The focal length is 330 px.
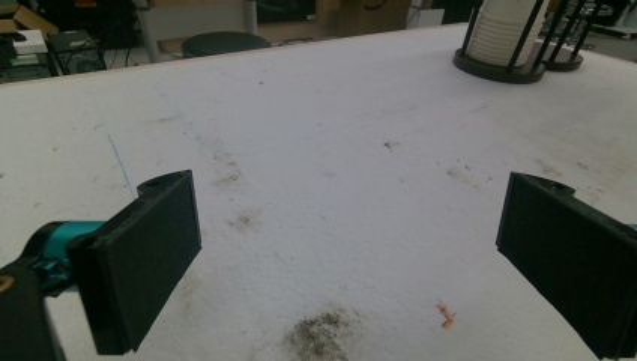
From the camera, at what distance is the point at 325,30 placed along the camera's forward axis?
2.679 metres

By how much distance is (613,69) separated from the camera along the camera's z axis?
450mm

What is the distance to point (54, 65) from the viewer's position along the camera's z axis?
1.208 m

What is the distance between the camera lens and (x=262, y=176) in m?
0.209

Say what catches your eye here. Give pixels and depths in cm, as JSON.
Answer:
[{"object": "holder", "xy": [502, 71], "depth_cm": 37.4}]

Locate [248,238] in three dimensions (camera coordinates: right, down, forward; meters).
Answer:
(-0.036, 0.030, 0.167)

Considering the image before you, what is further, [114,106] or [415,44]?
[415,44]

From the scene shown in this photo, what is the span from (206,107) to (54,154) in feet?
0.367

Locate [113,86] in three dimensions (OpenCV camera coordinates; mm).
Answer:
(-192, -88, 302)

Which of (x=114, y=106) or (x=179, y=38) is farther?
(x=179, y=38)

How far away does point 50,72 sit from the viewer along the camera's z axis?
1.106 metres

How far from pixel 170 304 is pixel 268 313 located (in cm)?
4.1

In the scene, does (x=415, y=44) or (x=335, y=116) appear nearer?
(x=335, y=116)

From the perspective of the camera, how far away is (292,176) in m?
0.211

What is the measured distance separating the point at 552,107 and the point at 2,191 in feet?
1.469

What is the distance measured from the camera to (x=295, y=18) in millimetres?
2550

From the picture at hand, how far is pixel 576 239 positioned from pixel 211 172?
0.188 m

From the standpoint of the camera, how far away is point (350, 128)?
26.6cm
